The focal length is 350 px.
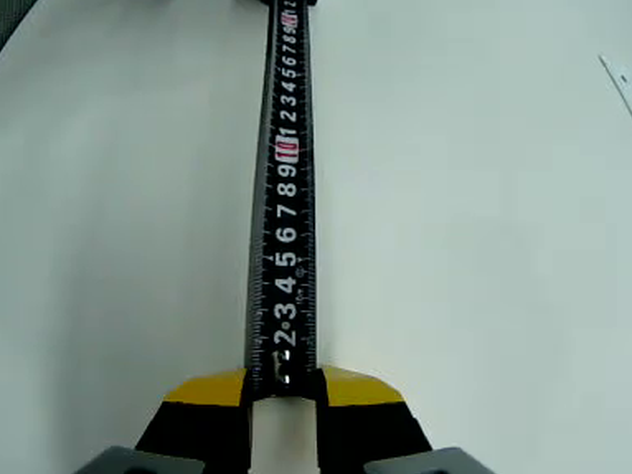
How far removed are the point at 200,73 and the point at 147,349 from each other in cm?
15.0

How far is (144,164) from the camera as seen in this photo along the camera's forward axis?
0.513 ft

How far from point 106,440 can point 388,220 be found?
0.16 metres

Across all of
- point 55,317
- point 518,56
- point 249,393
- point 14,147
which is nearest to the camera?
point 249,393

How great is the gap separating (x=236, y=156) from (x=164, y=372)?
0.10 meters

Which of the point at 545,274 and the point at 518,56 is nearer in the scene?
the point at 545,274

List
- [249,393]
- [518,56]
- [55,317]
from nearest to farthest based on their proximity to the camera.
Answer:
[249,393], [55,317], [518,56]

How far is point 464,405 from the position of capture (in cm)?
13.4

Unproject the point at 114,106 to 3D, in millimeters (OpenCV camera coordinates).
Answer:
(-114, -73, 166)

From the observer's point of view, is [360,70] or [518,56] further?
[518,56]

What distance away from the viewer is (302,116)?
15.7cm

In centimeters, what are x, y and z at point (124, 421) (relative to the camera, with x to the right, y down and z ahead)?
(-7.8, 8.2, 11.8)

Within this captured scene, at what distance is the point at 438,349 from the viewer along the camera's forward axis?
0.465 feet

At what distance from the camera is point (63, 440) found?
0.361 feet

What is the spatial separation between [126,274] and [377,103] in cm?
15.4

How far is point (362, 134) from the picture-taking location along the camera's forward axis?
17.2 cm

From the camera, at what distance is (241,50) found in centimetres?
18.6

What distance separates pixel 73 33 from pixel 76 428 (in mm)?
267

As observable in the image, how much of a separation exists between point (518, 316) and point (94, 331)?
0.20 meters

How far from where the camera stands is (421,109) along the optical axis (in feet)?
0.60

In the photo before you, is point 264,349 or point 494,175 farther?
point 494,175

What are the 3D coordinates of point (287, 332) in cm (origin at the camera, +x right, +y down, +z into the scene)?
(-0.9, 3.3, 11.7)

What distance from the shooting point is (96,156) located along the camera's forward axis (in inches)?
6.13
